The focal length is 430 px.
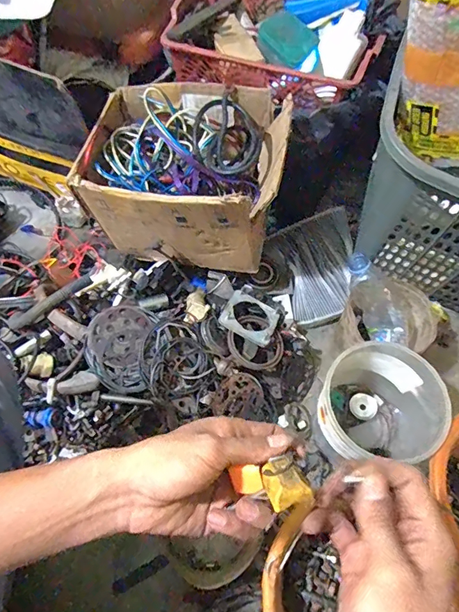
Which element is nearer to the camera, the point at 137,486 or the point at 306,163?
the point at 137,486

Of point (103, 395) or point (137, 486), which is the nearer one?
point (137, 486)

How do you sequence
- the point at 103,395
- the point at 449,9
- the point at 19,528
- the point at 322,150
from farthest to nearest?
the point at 322,150 → the point at 103,395 → the point at 449,9 → the point at 19,528

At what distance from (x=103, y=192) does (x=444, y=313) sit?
632mm

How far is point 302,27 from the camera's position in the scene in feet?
2.47

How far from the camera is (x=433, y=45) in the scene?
0.52 meters

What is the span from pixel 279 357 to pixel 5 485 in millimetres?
466

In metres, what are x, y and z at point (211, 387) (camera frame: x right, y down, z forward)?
(-0.028, 0.126, 0.667)

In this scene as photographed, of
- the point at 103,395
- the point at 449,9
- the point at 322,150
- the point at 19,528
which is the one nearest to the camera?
the point at 19,528

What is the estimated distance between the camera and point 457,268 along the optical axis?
0.69 m

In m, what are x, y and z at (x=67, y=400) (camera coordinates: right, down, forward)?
(-0.250, 0.146, 0.659)

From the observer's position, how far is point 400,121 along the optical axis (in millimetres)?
646

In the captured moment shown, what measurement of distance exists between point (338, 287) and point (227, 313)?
25.3 cm

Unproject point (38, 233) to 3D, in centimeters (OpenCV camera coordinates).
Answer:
(-39.3, -15.0, 88.2)

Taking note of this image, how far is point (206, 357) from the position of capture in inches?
26.69

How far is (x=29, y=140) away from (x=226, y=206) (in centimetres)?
43.4

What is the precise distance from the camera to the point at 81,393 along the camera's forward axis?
0.65 metres

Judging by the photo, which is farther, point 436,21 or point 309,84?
point 309,84

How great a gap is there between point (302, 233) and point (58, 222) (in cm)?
49.9

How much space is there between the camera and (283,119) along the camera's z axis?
67.1cm

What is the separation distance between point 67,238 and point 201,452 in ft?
2.26

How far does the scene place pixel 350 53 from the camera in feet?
2.20

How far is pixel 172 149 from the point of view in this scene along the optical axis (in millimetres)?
678
